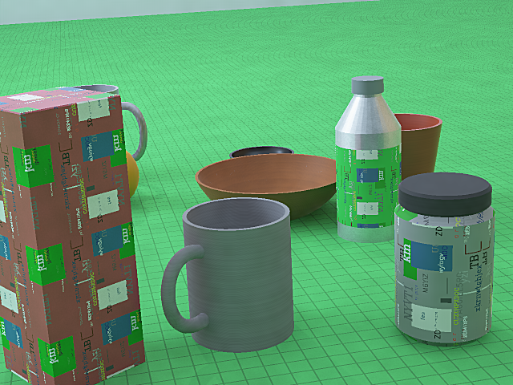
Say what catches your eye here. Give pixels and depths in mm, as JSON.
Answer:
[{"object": "box", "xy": [66, 239], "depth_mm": 531}, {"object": "jar", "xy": [444, 258], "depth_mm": 570}]

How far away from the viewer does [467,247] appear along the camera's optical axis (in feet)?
1.865

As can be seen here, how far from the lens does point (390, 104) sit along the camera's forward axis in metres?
1.461

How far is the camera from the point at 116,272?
56.2cm

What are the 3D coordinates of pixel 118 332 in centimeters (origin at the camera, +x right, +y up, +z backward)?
(-9.3, -9.4, -57.2)

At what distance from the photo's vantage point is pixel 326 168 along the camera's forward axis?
3.084 feet

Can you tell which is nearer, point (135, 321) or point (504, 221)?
point (135, 321)

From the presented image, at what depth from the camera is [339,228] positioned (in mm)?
823

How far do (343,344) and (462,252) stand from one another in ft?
0.357

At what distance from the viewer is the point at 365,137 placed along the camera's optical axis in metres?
0.775

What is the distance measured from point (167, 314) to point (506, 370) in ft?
0.749

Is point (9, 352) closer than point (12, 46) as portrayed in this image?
Yes

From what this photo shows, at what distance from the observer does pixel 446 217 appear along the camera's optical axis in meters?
0.567

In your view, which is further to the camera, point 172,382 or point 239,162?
point 239,162

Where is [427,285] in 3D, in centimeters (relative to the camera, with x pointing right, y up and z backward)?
(11.7, -6.3, -58.0)

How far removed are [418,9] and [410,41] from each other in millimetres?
1060

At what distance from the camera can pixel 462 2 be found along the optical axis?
3516 mm

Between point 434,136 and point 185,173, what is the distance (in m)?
0.351
